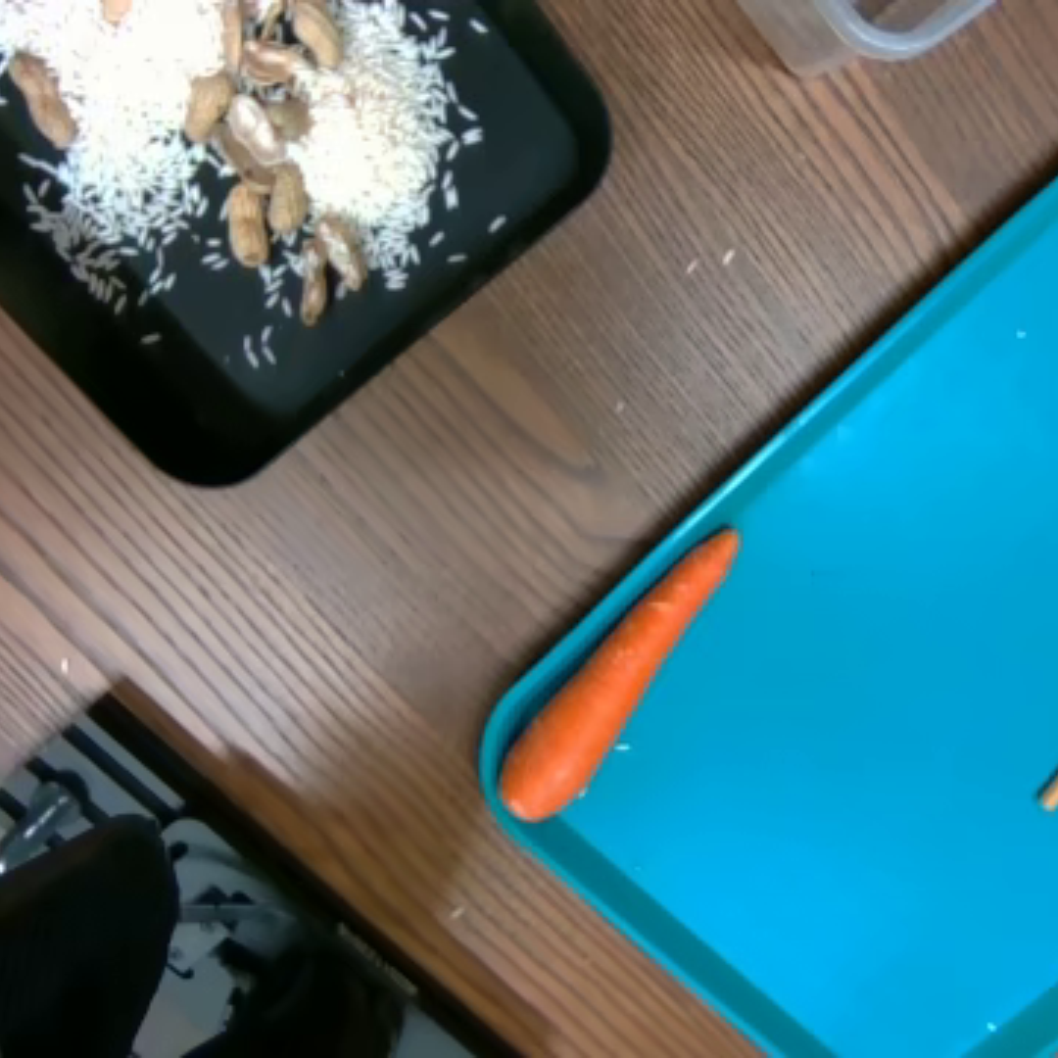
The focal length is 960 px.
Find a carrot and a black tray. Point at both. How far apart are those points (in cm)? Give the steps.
Carrot: pixel (556, 753), depth ≈ 36.0 cm
Black tray: pixel (204, 407), depth ≈ 34.2 cm
Difference in the image plane ≈ 17.9 cm
Depth difference = 36.0 - 34.2 = 1.8 cm
Total distance = √(difference in the image plane² + depth difference²) = √(17.9² + 1.8²) = 18.0 cm
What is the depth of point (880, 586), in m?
0.377
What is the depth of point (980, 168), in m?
0.340
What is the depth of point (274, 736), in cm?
37.8
